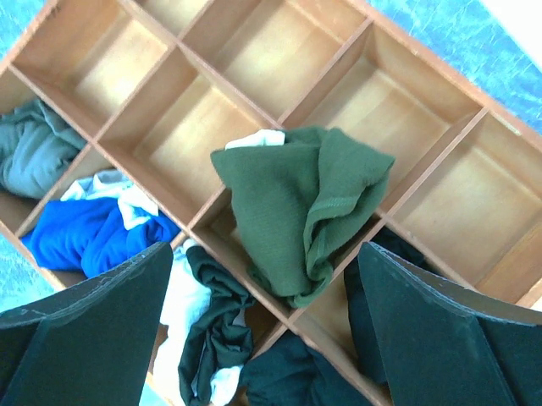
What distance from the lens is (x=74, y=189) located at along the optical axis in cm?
21.9

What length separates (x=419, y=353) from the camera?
9.2 centimetres

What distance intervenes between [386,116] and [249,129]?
98 millimetres

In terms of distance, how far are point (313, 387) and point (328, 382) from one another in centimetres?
1.0

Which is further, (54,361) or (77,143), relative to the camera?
(77,143)

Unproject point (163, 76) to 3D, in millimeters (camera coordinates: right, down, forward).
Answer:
(-70, -84, 217)

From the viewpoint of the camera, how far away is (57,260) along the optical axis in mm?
212

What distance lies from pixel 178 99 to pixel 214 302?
0.152 m

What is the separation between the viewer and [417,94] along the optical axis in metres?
0.224

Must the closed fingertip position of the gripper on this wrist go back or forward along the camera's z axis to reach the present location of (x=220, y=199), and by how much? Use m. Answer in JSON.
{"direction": "forward", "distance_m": 0.060}

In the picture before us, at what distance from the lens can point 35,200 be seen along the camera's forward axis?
246 mm

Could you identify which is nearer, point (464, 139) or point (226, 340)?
point (226, 340)

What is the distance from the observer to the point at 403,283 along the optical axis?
102 millimetres

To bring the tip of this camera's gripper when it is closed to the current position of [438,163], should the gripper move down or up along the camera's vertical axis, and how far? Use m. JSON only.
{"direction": "up", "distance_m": 0.043}

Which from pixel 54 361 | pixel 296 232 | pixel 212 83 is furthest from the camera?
pixel 212 83

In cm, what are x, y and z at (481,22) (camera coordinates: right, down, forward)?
(14.9, -12.7, 23.0)

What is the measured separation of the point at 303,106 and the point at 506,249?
166 mm

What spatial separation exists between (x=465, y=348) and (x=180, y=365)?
0.541 ft

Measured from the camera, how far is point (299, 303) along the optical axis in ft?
0.628

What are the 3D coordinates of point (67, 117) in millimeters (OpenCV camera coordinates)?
(-131, -56, 213)

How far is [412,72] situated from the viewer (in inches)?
8.13

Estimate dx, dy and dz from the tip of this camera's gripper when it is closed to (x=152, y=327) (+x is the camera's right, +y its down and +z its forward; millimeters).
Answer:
(-42, 26, -25)

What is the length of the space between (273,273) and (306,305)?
0.088 ft

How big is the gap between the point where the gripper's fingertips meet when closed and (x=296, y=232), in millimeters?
36

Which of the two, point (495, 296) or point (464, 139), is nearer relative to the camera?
point (495, 296)

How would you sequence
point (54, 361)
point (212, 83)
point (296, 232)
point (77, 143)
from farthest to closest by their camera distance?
1. point (212, 83)
2. point (77, 143)
3. point (296, 232)
4. point (54, 361)

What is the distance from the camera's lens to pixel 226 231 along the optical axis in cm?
24.4
